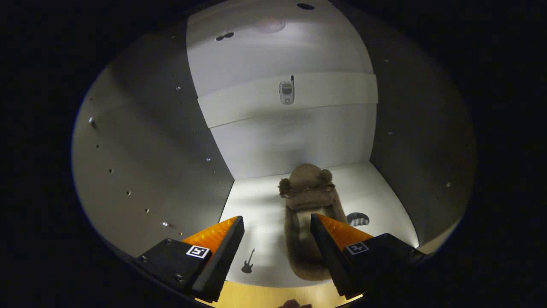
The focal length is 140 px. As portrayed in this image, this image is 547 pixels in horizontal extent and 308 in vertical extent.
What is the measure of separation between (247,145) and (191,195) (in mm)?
147

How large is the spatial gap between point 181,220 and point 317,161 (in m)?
0.272

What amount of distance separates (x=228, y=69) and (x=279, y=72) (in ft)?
0.283

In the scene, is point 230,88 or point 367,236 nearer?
point 367,236

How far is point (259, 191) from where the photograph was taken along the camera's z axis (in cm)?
26.7

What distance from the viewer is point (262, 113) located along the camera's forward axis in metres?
0.227

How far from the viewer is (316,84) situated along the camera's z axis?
0.193m

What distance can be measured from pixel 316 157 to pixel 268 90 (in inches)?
6.76

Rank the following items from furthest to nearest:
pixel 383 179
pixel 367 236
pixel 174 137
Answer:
pixel 383 179 > pixel 174 137 > pixel 367 236

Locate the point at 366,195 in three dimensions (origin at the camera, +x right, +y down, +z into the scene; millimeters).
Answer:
(160, 74, 205)

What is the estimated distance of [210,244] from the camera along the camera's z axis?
80 millimetres

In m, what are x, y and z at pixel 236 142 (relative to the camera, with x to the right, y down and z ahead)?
(-0.079, -0.038, 0.263)

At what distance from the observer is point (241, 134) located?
253 mm

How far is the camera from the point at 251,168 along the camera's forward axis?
299 mm

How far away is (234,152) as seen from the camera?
10.90 inches

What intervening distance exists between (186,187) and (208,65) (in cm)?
23.5

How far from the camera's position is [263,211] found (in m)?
0.222

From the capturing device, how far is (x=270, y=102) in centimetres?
21.6

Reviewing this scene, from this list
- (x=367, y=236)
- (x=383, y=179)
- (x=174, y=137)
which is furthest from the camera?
(x=383, y=179)

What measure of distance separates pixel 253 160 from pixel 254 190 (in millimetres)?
71

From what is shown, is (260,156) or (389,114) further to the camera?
(260,156)

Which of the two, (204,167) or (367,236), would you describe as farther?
(204,167)

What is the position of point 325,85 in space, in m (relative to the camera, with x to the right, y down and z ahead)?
(0.082, -0.141, 0.192)
